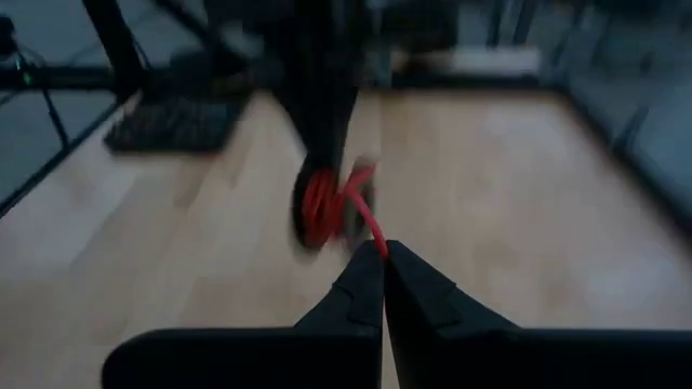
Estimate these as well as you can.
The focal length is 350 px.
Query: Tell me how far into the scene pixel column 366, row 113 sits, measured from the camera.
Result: It's roughly 0.541 m from the lens.
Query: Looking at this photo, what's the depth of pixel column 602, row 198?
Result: It's about 0.394 m away.
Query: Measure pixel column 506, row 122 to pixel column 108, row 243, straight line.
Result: My estimate is 0.527 m.
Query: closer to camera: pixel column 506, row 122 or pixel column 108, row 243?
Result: Pixel column 108, row 243, by the look of it.
